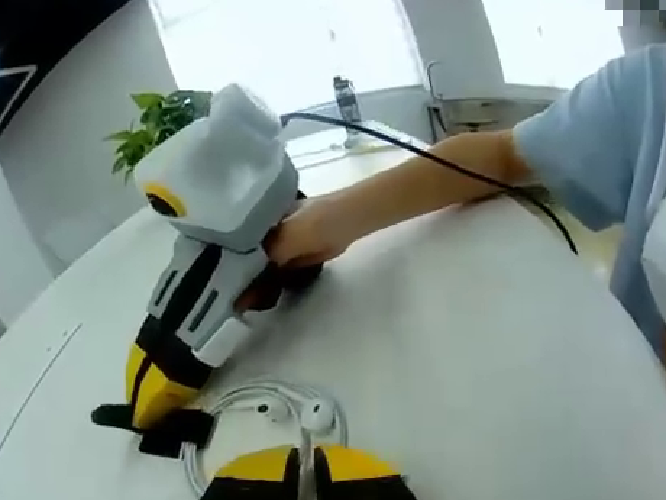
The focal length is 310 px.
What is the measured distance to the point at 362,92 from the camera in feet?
6.352

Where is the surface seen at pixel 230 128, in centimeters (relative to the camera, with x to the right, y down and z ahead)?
(-4.8, -6.2, 13.7)

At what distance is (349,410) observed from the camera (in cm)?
12.9

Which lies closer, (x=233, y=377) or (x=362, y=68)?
(x=233, y=377)

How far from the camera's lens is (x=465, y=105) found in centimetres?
192.2

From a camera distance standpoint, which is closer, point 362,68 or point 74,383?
point 74,383

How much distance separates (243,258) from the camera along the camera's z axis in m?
0.165

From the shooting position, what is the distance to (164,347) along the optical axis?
0.490ft

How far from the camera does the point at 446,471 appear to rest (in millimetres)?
90

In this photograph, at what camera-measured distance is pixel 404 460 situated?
100 mm

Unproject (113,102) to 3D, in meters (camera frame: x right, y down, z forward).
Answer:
(-1.645, -1.278, 1.764)

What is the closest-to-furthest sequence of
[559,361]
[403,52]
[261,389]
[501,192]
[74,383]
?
[559,361] < [261,389] < [74,383] < [501,192] < [403,52]

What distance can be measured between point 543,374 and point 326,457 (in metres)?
0.110

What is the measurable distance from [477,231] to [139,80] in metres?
2.503

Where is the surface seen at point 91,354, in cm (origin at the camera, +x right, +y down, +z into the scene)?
(-25.2, 9.9, 23.4)

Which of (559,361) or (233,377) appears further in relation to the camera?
(233,377)

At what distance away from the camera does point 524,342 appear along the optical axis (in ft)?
0.443

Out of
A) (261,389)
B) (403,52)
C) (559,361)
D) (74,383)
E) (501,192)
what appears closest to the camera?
(559,361)

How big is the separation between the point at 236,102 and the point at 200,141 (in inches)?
1.04

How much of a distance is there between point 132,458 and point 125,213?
8.868ft

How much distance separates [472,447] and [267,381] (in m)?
0.114

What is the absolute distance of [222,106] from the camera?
133 millimetres

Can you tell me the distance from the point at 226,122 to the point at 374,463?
157 millimetres
